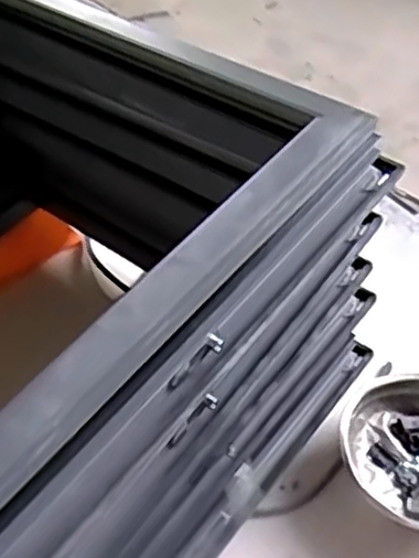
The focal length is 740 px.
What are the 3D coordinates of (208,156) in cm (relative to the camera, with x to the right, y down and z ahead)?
(-0.1, -12.4, 74.6)

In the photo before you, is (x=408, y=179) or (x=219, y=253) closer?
(x=219, y=253)

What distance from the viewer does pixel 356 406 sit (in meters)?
0.890

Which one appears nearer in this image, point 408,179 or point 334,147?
point 334,147

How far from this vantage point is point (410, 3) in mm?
1594

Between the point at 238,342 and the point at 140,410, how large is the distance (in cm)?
9.8

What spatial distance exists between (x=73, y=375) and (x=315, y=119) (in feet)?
0.981

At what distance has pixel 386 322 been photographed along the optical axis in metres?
1.017

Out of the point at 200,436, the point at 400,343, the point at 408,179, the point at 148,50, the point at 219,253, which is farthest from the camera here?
the point at 408,179

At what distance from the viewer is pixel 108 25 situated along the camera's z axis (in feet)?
2.358

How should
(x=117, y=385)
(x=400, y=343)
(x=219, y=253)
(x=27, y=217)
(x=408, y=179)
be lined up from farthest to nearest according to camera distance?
(x=408, y=179) > (x=27, y=217) > (x=400, y=343) > (x=219, y=253) > (x=117, y=385)

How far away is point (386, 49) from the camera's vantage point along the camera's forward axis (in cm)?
147.1

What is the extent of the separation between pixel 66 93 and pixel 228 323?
407 mm

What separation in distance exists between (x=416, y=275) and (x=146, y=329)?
700 millimetres

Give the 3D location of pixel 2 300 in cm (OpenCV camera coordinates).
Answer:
(-28.3, 3.0, 100.7)

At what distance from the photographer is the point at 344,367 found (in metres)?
0.903

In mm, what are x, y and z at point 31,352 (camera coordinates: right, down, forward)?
(-232, 95, 964)

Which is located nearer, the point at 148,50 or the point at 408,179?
the point at 148,50

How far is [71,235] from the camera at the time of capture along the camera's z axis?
1101mm

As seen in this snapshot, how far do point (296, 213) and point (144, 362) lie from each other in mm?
188

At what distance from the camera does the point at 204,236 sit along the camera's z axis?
52.1 centimetres

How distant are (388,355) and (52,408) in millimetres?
640

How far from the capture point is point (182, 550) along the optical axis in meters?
0.716
